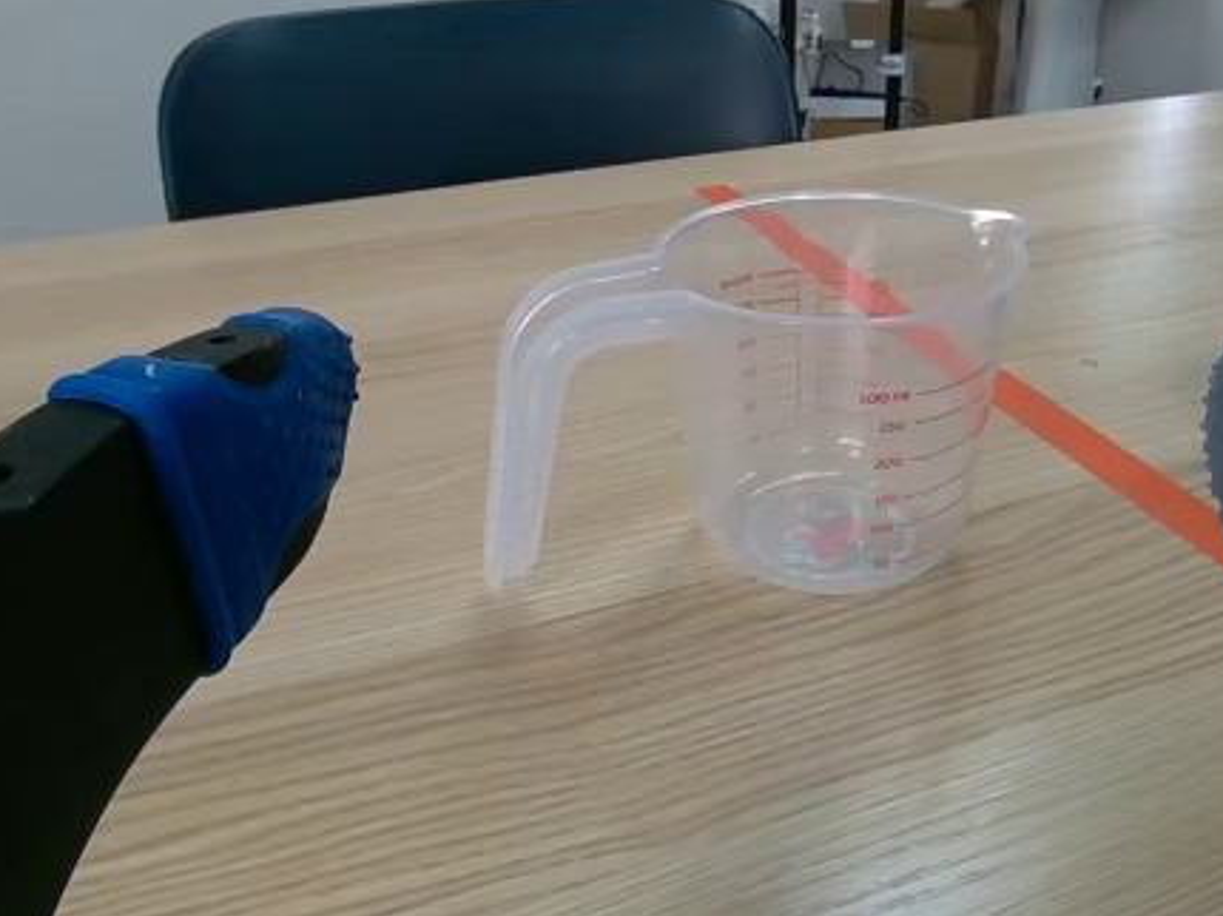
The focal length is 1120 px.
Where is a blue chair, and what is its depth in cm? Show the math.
Location: (470, 86)
Edges: (157, 127), (786, 46)
Size in pixels = sqrt((786 - 157)**2 + (127 - 46)**2) = 634 px
Physical size ~ 43.6 cm
Distance from the camera = focal length * physical size / size in pixels = 1120 * 43.6 / 634 = 77.0 cm
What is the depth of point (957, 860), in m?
0.22
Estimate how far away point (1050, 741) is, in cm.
25.0
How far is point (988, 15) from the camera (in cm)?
243.4
